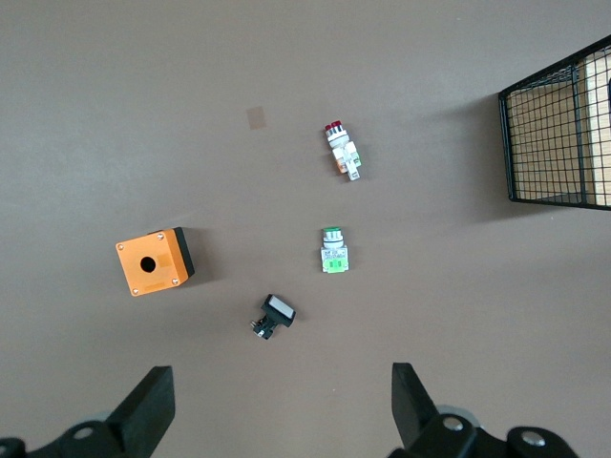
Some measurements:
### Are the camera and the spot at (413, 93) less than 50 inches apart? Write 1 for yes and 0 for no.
1

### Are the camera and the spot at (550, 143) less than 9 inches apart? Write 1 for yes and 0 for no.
0

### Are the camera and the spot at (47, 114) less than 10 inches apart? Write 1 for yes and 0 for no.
0

